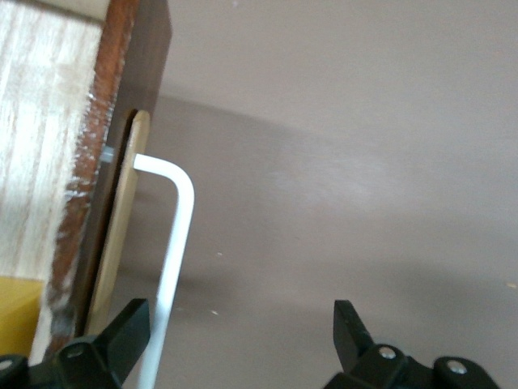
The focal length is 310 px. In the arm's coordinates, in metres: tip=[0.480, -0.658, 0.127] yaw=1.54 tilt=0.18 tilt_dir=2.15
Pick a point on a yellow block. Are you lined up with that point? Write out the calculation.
Yellow block: pixel (20, 295)
Spot straight below the gripper: (230, 266)
Offset right in the image ≈ -0.107 m
Offset up in the image ≈ 0.017 m (measured in the arm's xy plane; from this camera angle, the point appears below the landing spot)
Image right, in the arm's axes = (cos(yaw), sin(yaw)) = (cos(1.54), sin(1.54)) = (0.031, 1.000)
Image up, in the arm's axes = (-sin(yaw), cos(yaw)) = (-1.000, 0.031)
Move = offset right · image right + offset up · image up = -0.107 · (0.031, 1.000) + 0.017 · (-1.000, 0.031) = (-0.020, -0.106) m
New position = tip + move = (0.480, -0.658) + (-0.020, -0.106) = (0.460, -0.764) m
Distance to move = √((-0.020)² + (-0.106)²) = 0.108 m
Lined up (within 0.02 m)? 0.108 ≥ 0.02, so no
